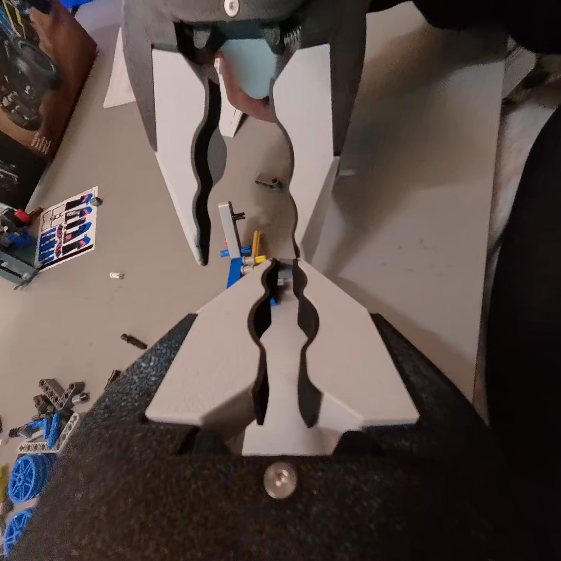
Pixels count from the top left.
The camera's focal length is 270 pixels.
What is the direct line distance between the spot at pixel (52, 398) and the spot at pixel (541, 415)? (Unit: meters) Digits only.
0.328
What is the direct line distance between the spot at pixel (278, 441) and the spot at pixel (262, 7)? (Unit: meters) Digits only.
0.208
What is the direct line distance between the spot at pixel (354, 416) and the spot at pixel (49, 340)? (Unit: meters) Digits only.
0.301
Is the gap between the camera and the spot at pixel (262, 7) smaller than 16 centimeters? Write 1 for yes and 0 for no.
1
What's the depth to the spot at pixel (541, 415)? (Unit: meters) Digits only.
0.131
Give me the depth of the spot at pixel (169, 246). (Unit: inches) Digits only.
9.5
